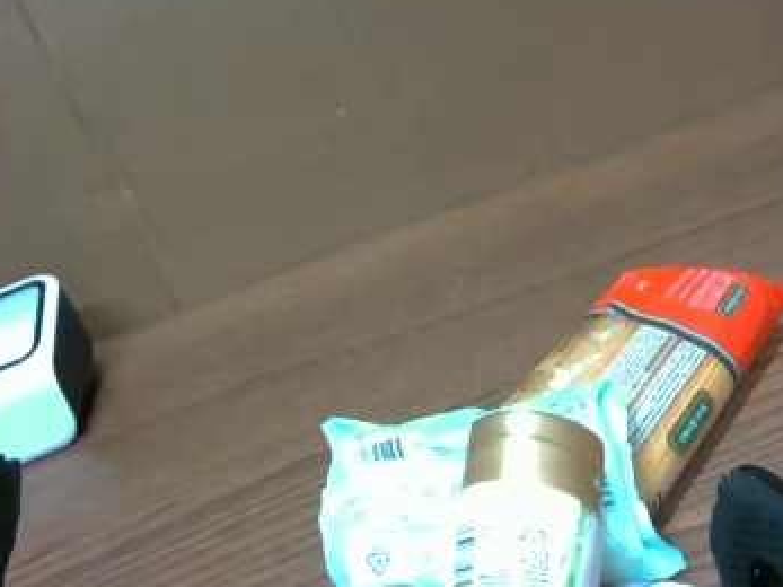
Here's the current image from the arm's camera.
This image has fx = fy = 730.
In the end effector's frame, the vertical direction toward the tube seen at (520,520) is down.
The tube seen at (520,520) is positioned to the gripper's right.
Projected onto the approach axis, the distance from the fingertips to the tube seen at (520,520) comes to 93 millimeters.
